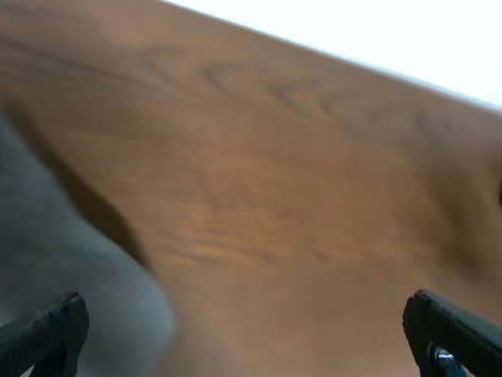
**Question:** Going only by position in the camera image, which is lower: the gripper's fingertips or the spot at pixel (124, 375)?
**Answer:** the spot at pixel (124, 375)

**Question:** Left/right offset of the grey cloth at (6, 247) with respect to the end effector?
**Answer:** 21 centimeters to the left

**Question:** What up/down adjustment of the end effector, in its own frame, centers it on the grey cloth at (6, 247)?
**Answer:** 10 centimeters down

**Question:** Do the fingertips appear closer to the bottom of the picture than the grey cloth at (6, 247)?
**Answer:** yes

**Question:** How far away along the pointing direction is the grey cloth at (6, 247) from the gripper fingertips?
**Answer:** 17 centimeters

